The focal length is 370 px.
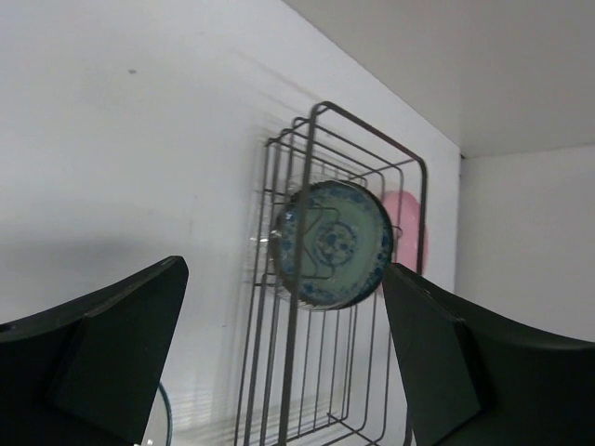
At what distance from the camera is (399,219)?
2.159 feet

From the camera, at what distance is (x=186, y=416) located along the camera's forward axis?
372 millimetres

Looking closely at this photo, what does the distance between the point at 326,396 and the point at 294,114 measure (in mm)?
404

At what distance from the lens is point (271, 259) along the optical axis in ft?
1.455

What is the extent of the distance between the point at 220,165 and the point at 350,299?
20.5cm

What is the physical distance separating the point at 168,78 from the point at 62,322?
1.112 feet

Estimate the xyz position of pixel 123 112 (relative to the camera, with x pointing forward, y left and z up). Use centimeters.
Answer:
(33.0, 15.9, 10.3)

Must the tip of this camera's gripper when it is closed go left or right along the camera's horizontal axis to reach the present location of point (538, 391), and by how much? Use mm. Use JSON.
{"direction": "right", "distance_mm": 42}

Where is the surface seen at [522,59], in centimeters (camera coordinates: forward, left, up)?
(53.9, -33.5, 25.0)

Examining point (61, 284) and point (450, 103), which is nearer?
point (61, 284)

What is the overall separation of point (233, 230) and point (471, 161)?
0.812 metres

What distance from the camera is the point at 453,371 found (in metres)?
0.082

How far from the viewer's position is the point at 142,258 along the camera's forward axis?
1.123ft

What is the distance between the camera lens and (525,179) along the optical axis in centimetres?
89.3

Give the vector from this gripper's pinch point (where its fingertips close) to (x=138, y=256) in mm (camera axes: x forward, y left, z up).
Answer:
(189, 143, -12)

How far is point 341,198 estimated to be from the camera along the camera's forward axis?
0.420 meters

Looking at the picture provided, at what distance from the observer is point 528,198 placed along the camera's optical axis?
882 mm

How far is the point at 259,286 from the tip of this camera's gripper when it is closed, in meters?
0.304

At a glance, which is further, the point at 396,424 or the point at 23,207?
the point at 396,424

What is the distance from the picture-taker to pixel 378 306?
63.8 cm

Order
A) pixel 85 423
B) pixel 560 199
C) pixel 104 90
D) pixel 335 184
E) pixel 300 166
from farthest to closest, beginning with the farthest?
pixel 560 199 > pixel 300 166 > pixel 335 184 > pixel 104 90 > pixel 85 423

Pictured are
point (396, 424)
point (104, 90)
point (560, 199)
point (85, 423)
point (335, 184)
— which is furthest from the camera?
point (560, 199)

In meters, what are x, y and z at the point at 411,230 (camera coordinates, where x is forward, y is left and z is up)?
(0.715, -0.223, -0.009)

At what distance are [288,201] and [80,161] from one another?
0.738 ft

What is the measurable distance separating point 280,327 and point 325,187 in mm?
187

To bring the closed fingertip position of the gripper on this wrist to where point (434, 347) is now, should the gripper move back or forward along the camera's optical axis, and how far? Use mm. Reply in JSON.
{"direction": "back", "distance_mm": 56}
